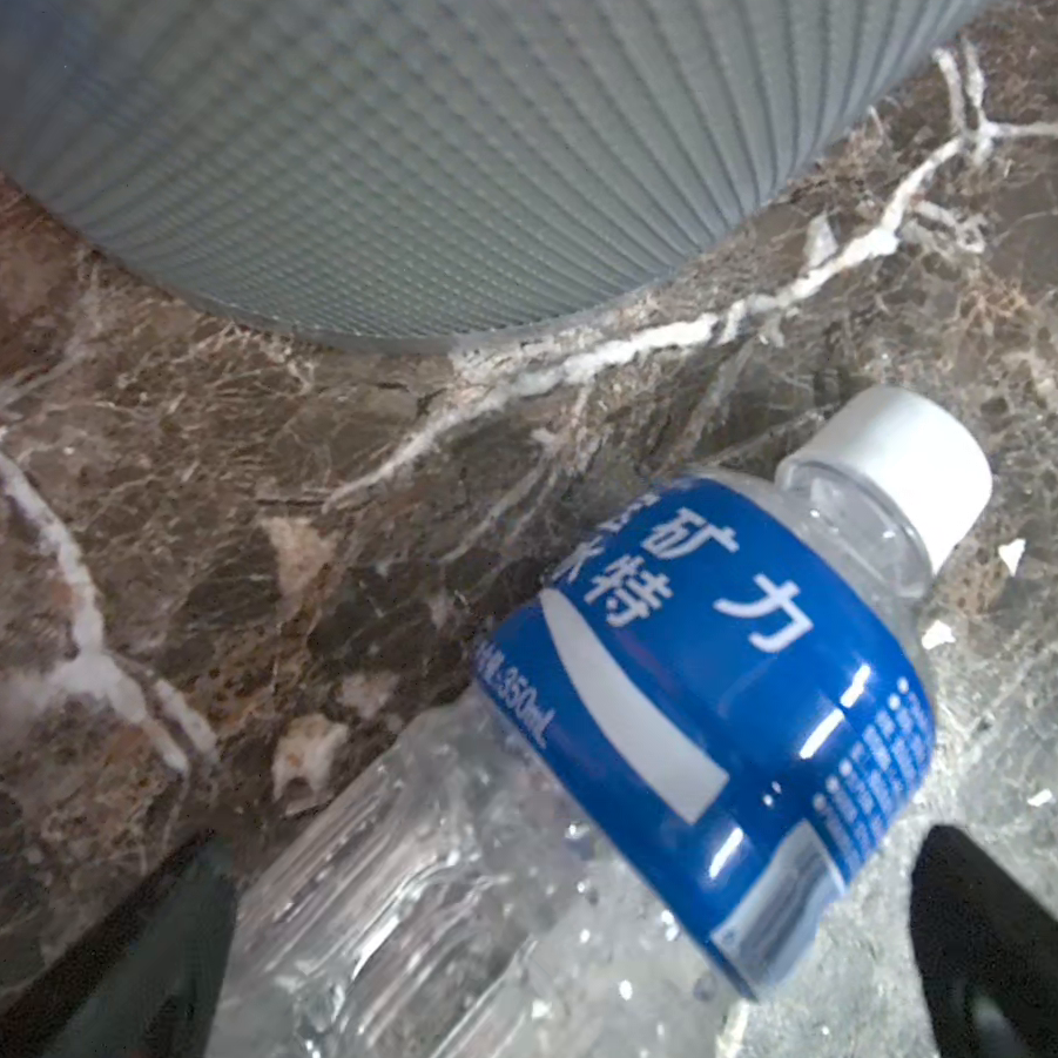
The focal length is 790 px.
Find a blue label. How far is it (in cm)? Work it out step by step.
Pixel: (702, 680)
Edge pixels: (577, 550), (864, 861)
Size in the image = √((864 - 577)² + (861 - 550)²) = 423 px
True size ≈ 5.6 cm
Distance from the camera = focal length × true size / size in the image = 790 × 5.6 / 423 = 10.5 cm
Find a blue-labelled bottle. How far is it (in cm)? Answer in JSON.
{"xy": [719, 827], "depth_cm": 10.0}
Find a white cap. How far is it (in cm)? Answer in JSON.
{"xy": [890, 439], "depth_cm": 13.7}
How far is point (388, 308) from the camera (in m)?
0.134
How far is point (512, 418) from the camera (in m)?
0.171
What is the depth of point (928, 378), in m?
0.194
